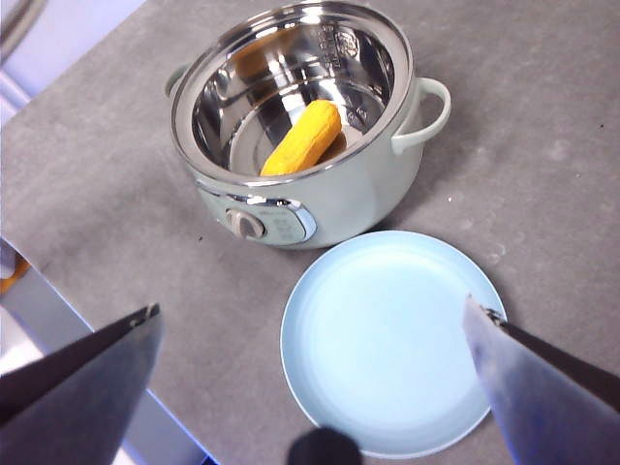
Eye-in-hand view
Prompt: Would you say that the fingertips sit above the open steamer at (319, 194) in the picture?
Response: no

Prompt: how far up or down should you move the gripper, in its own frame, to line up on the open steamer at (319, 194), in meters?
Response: down by 0.03 meters

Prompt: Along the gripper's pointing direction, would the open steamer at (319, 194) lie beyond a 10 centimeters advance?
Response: yes

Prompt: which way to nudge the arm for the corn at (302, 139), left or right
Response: left

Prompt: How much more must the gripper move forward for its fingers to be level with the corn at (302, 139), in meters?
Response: 0.33 meters

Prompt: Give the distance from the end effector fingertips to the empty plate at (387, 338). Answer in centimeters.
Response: 29 centimeters

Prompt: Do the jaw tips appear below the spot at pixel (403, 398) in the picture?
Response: no

